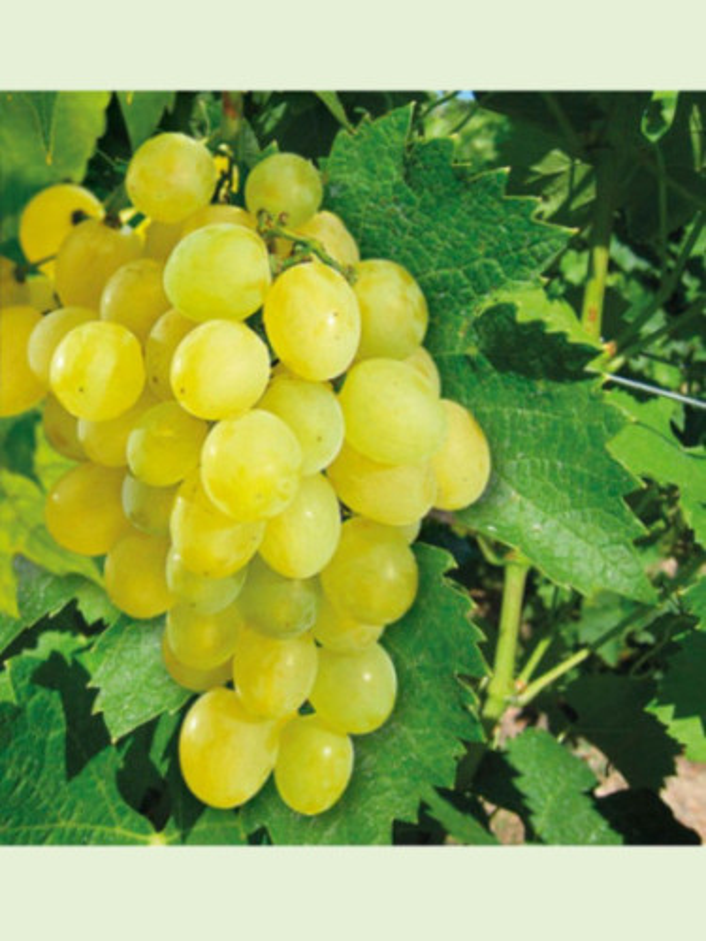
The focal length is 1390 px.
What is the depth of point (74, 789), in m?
0.345
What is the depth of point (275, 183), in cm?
24.2
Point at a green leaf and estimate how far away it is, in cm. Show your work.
Location: (407, 731)
Opposite edges: (328, 844), (467, 599)
Size in the image = sqrt((467 - 328)^2 + (844 - 599)^2) = 282 px
Physical size: about 5.5 cm
Distance from the camera = focal length * physical size / size in the image = 1390 * 5.5 / 282 = 27.1 cm
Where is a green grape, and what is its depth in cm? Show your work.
Location: (224, 749)
Opposite edges: (219, 689), (232, 806)
Size in the image = sqrt((232 - 219)^2 + (806 - 689)^2) = 118 px
Physical size: about 2.3 cm
Distance from the camera = focal length * physical size / size in the image = 1390 * 2.3 / 118 = 27.1 cm
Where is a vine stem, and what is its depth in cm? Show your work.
Location: (507, 640)
Opposite edges: (492, 723), (518, 561)
Size in the image = sqrt((518 - 492)^2 + (723 - 561)^2) = 164 px
Physical size: about 4.5 cm
Distance from the camera = focal length * physical size / size in the image = 1390 * 4.5 / 164 = 38.1 cm
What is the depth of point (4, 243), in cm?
25.4
